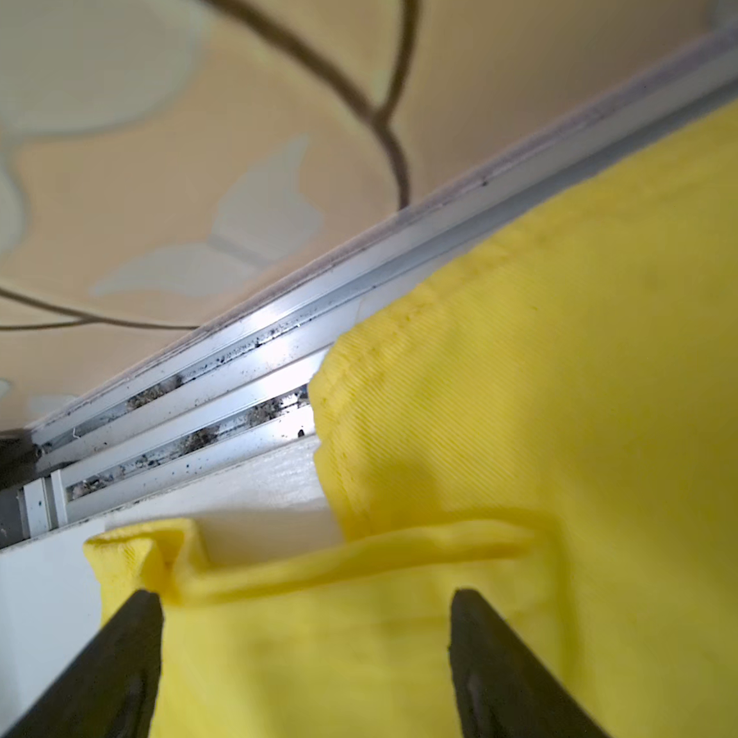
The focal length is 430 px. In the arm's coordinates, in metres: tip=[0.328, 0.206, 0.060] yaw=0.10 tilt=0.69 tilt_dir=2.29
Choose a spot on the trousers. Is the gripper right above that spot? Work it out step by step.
Trousers: pixel (625, 387)
Spot straight below the gripper: (366, 554)
Offset right in the image ≈ 0.070 m
Offset up in the image ≈ 0.048 m
Image right, in the arm's axes = (cos(yaw), sin(yaw)) = (cos(0.10), sin(0.10)) = (0.995, 0.100)
Image up, in the arm's axes = (-sin(yaw), cos(yaw)) = (-0.100, 0.995)
Move = offset right × image right + offset up × image up = 0.070 × (0.995, 0.100) + 0.048 × (-0.100, 0.995) = (0.065, 0.055) m
New position = tip + move = (0.328, 0.206) + (0.065, 0.055) = (0.393, 0.261) m
Length of the move = √(0.065² + 0.055²) = 0.085 m
Lined up (within 0.02 m)? 0.085 ≥ 0.02, so no
